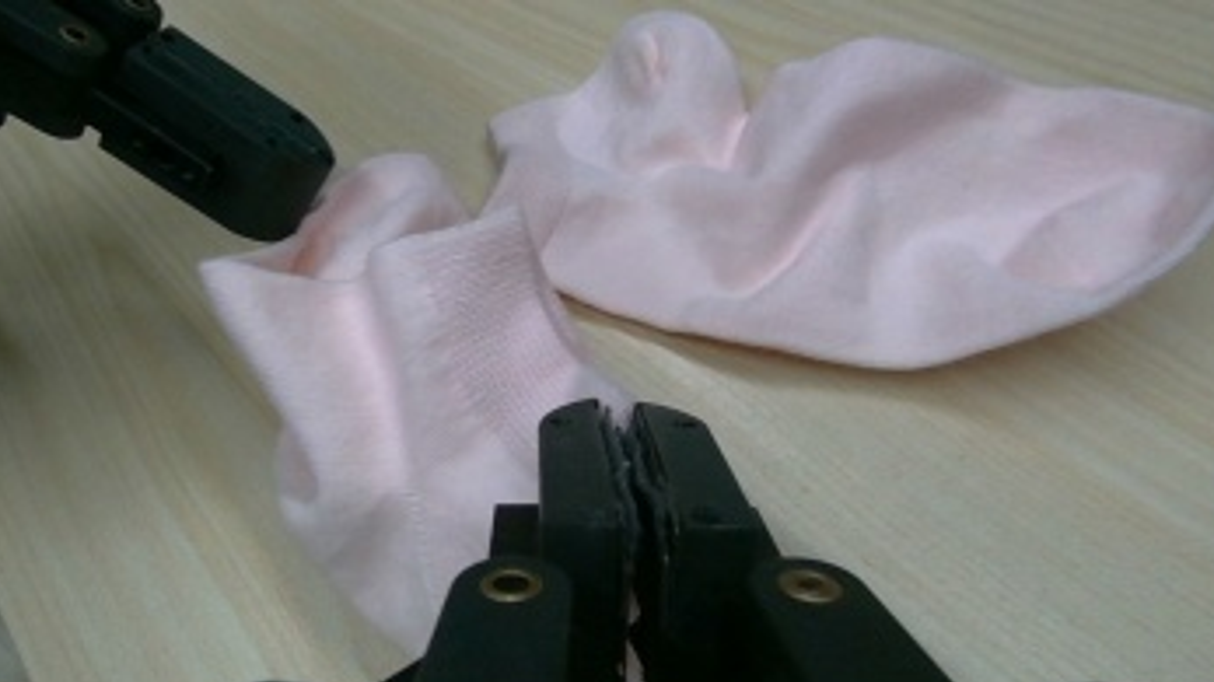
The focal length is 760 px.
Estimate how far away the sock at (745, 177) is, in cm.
18.0
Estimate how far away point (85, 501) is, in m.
0.189
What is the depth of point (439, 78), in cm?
24.6
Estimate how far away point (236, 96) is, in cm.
15.0
